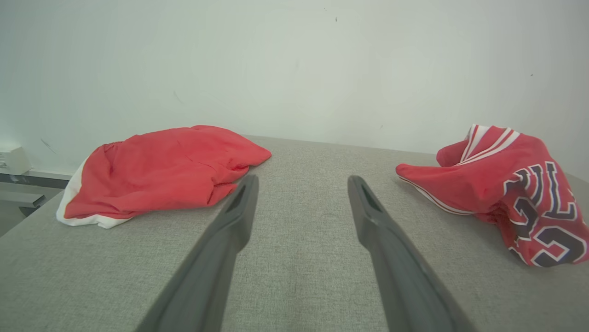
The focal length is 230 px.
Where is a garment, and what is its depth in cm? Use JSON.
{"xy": [498, 181], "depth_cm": 23.0}
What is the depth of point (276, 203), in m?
0.282
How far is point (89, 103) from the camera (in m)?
0.634
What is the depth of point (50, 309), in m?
0.171
